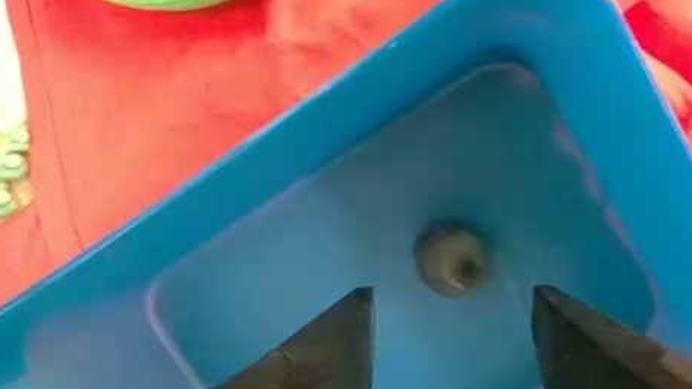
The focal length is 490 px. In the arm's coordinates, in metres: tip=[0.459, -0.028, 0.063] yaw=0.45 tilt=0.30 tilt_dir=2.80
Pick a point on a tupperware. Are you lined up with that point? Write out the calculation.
Tupperware: at (683, 276)
Where the gripper would land: (482, 254)
Gap right in the picture ≈ 0.057 m
Gap up in the picture ≈ 0.000 m
Picture right, in the arm's axes = (cos(yaw), sin(yaw)) = (cos(0.45), sin(0.45)) = (0.900, 0.435)
Picture up, in the arm's axes = (-sin(yaw), cos(yaw)) = (-0.435, 0.900)
Move = gap right · picture right + gap up · picture up = 0.057 · (0.900, 0.435) + 0.000 · (-0.435, 0.900) = (0.051, 0.025) m
Target = tip + move = (0.459, -0.028) + (0.051, 0.025) = (0.510, -0.003) m
Distance to move = √(0.051² + 0.025²) = 0.057 m
Lined up (within 0.02 m)? 0.057 ≥ 0.02, so no
